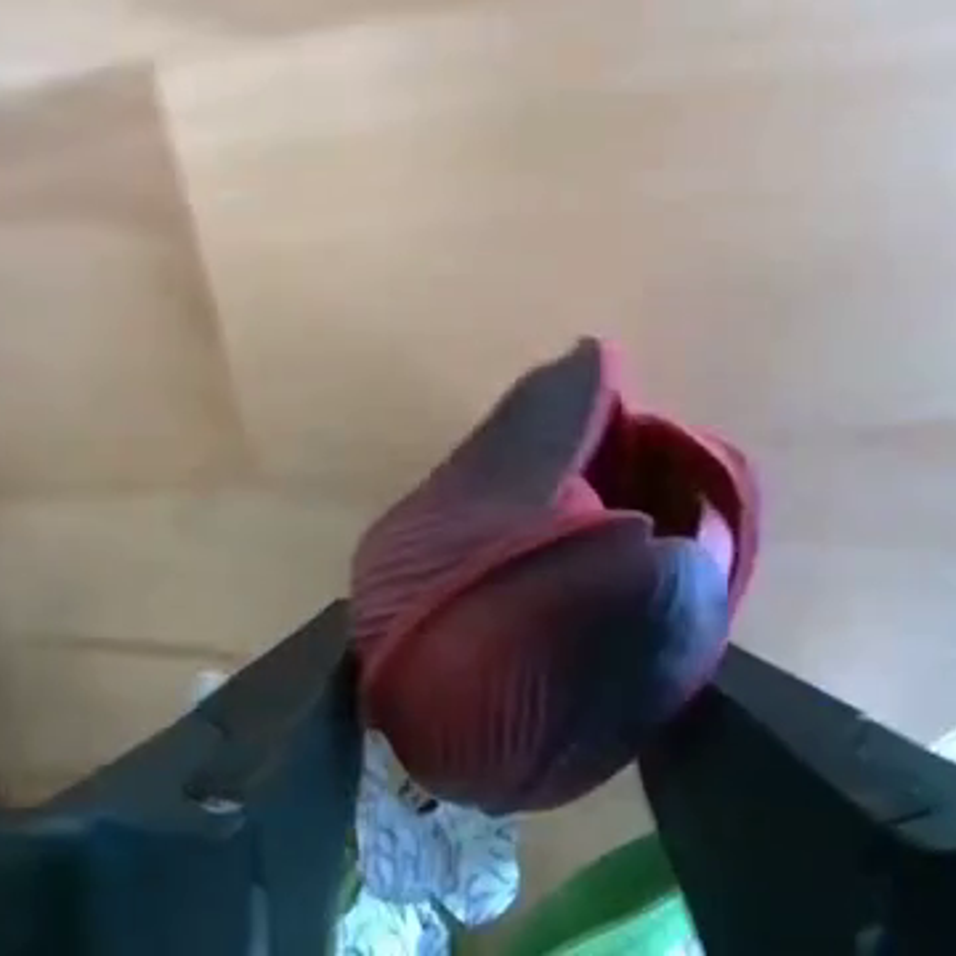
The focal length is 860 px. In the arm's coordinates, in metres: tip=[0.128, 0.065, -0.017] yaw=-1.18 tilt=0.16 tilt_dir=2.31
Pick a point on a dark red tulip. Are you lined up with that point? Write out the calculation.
Dark red tulip: at (561, 612)
Where the gripper would land: (476, 633)
Gap right in the image ~ 0.008 m
Gap up in the image ~ 0.025 m
Image right, in the arm's axes = (cos(yaw), sin(yaw)) = (cos(-1.18), sin(-1.18)) = (0.381, -0.925)
Image up, in the arm's axes = (-sin(yaw), cos(yaw)) = (0.925, 0.381)
Move = gap right * image right + gap up * image up = 0.008 * (0.381, -0.925) + 0.025 * (0.925, 0.381) = (0.026, 0.002) m
Target = tip + move = (0.128, 0.065) + (0.026, 0.002) = (0.154, 0.067) m
Distance to move = sqrt(0.026**2 + 0.002**2) = 0.026 m
Lined up (within 0.02 m)? 0.026 >= 0.02, so no
